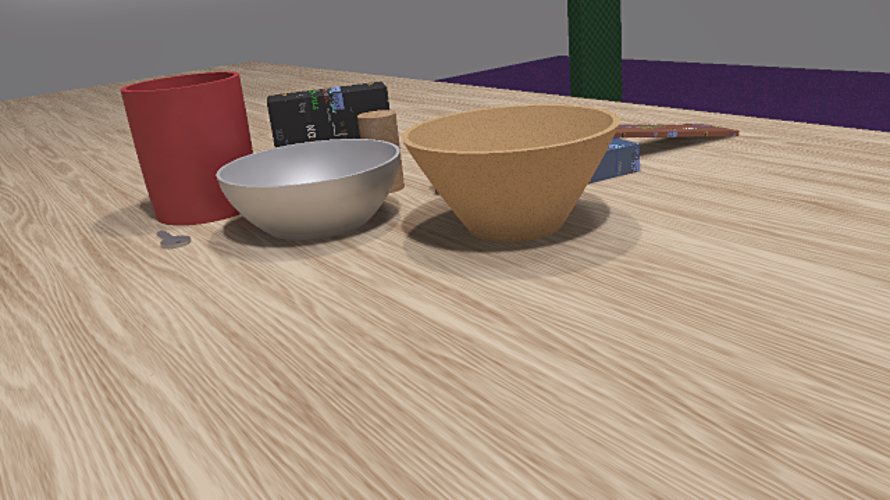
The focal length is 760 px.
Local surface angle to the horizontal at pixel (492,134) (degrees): 62
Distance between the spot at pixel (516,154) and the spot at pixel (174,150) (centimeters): 31
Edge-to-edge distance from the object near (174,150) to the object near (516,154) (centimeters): 17
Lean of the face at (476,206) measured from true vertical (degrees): 31
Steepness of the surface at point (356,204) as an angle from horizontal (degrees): 59
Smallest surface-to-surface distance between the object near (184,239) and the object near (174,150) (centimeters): 2
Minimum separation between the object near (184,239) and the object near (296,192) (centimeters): 4
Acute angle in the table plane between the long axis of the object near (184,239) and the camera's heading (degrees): 51
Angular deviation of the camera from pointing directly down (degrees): 69
